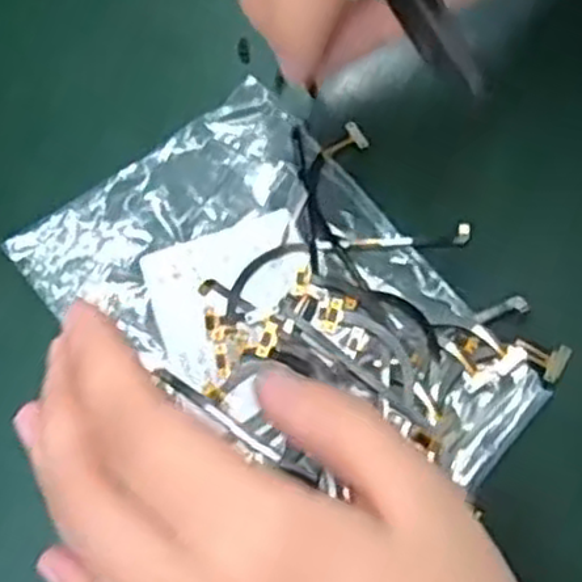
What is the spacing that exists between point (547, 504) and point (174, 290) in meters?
0.13

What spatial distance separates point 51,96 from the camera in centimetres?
31.7

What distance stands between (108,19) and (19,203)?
0.07 m

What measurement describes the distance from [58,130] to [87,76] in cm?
2.2

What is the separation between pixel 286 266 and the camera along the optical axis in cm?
28.5

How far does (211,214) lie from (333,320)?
5.5 centimetres

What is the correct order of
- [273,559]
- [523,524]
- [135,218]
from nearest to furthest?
[273,559], [523,524], [135,218]

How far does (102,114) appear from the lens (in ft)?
1.03

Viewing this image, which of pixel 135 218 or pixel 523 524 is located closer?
pixel 523 524

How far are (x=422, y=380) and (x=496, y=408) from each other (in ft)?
0.08

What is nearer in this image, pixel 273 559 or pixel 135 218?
pixel 273 559

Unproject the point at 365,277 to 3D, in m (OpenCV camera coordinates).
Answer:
(0.024, -0.005, 0.283)

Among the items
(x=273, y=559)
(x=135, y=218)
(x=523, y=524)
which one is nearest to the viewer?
(x=273, y=559)

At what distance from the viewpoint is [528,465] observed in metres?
0.26

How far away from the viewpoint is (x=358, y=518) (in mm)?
191

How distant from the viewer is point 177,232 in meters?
0.29

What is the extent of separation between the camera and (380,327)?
277 mm

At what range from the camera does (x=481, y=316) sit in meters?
0.28

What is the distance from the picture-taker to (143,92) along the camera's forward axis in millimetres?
313

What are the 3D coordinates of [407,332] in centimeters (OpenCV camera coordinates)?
(3.7, 1.3, 27.6)

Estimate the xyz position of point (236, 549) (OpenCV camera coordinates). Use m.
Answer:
(-0.010, 0.050, 0.183)

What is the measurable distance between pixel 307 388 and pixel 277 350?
58 millimetres
